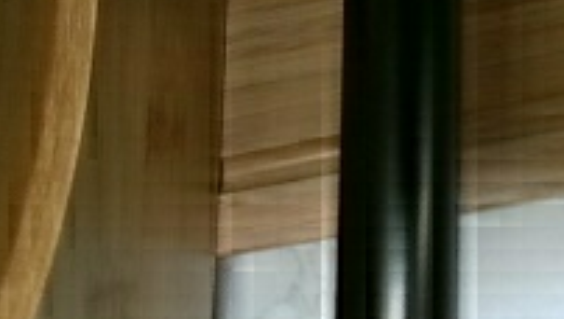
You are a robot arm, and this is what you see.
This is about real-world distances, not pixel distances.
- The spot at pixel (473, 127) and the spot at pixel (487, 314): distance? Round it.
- approx. 2 inches
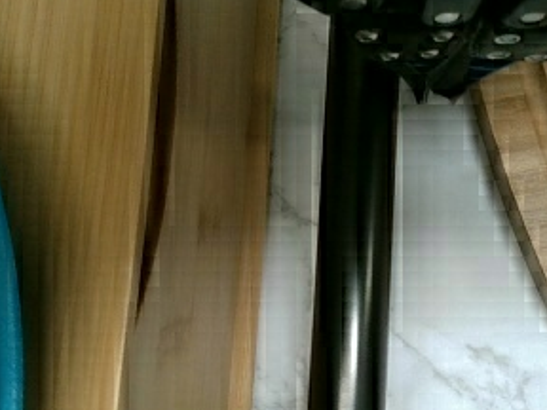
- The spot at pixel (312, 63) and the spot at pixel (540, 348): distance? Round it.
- approx. 5 inches
